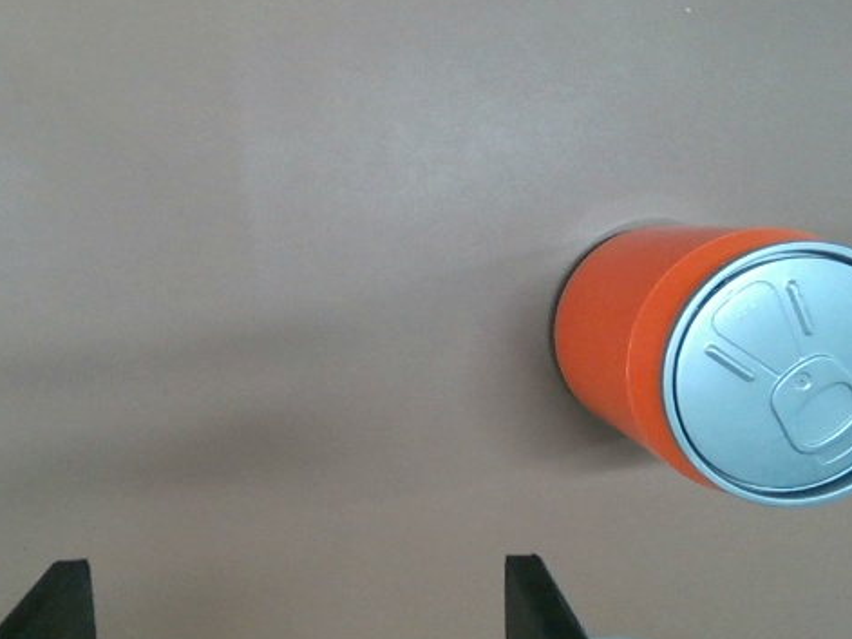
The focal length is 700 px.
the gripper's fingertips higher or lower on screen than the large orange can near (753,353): lower
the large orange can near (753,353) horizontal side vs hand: right
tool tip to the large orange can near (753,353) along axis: 26 cm
